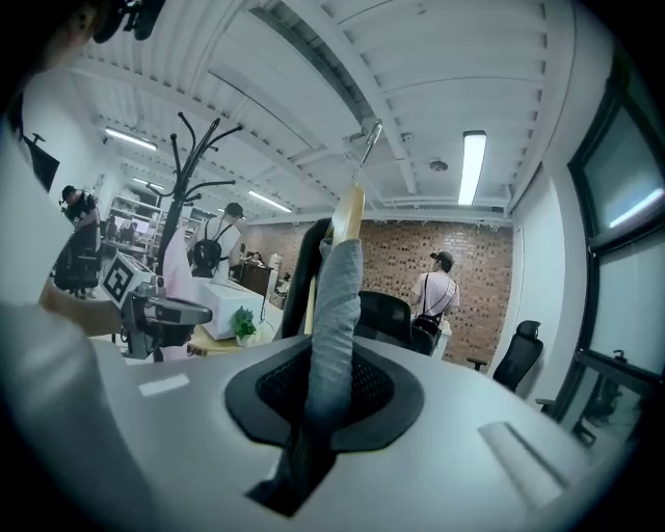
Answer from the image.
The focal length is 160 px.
[INFO] which nearer the spot at pixel 289,124 or the spot at pixel 388,218: spot at pixel 289,124
[INFO] the spot at pixel 228,291 to the spot at pixel 400,216 dist (metres): 2.87
[INFO] closest to lens, the spot at pixel 228,291 or the spot at pixel 400,216: spot at pixel 228,291
